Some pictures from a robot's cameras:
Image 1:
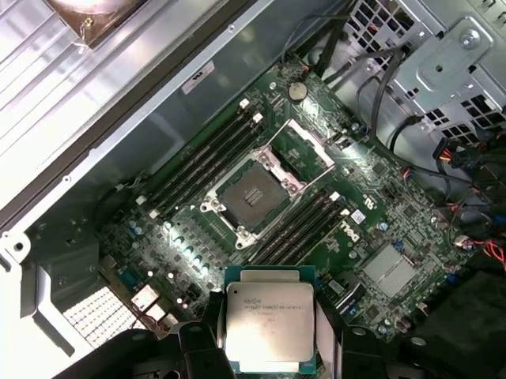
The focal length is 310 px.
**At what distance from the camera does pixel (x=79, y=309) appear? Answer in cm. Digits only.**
24.5

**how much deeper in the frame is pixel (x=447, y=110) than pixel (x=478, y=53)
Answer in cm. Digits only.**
5.4

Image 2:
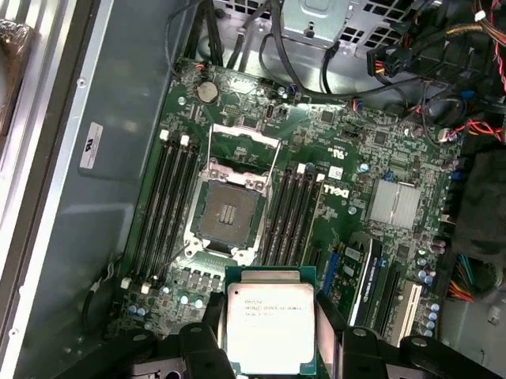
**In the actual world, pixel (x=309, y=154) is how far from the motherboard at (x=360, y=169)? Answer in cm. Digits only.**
5.2

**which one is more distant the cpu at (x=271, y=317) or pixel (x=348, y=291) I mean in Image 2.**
pixel (x=348, y=291)

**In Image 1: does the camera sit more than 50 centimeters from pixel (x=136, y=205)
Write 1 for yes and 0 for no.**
0

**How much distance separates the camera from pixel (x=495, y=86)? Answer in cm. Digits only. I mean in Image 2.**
25.8

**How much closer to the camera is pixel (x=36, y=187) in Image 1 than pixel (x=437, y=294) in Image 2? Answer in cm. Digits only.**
12.2

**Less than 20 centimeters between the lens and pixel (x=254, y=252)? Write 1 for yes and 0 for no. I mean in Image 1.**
0

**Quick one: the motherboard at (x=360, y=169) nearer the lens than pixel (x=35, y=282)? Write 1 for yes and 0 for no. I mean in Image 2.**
0

